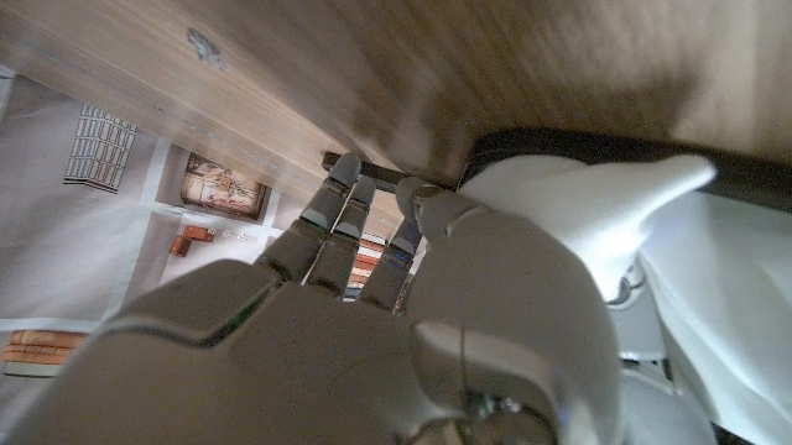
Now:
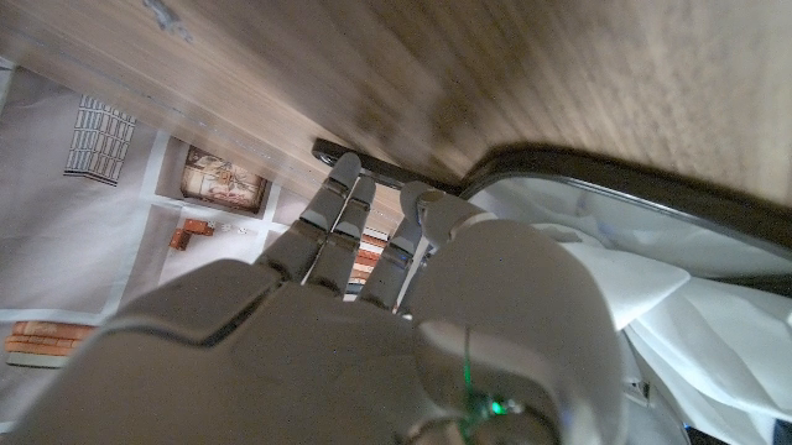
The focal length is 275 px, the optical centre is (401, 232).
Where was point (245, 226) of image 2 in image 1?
[245, 232]
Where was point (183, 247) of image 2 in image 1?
[183, 254]
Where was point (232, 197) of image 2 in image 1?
[231, 203]
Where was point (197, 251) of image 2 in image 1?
[197, 257]
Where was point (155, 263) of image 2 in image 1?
[155, 270]
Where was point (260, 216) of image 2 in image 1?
[260, 222]
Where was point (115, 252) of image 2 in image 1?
[115, 260]
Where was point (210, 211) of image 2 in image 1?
[210, 218]
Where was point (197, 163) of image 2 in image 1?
[197, 170]
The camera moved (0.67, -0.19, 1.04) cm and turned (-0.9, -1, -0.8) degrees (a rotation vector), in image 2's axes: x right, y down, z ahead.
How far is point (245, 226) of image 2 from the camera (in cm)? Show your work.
In image 1: (245, 232)
Lens distortion: small
Corrected for the turn = (245, 232) rotated by (0.9, 1, 0.8) degrees = (251, 226)
Parallax in x = 251 - 245 = 6 px, too small to triangulate
Depth: about 56.6 cm
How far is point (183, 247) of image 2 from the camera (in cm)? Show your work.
In image 1: (183, 254)
Lens distortion: small
Corrected for the turn = (183, 254) rotated by (0.9, 1, 0.8) degrees = (191, 246)
Parallax in x = 191 - 183 = 8 px, too small to triangulate
Depth: about 51.3 cm
